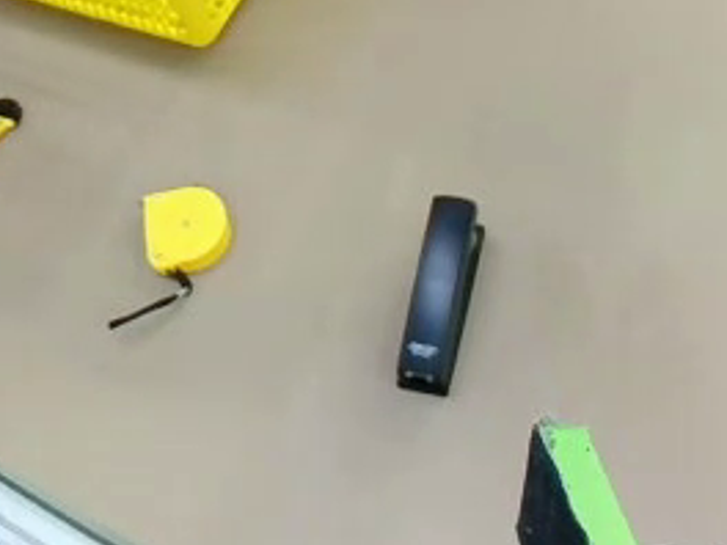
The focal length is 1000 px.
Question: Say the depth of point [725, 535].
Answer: 553 millimeters

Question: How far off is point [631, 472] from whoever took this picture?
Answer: 579 millimeters

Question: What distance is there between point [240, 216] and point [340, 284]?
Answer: 90 millimeters

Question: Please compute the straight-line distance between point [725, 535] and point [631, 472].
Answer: 69 millimeters

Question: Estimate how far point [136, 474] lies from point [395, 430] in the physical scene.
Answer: 166 millimeters

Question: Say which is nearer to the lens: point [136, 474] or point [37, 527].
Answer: point [136, 474]

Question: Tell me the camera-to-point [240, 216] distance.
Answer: 693 millimeters

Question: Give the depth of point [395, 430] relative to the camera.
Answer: 611 millimeters

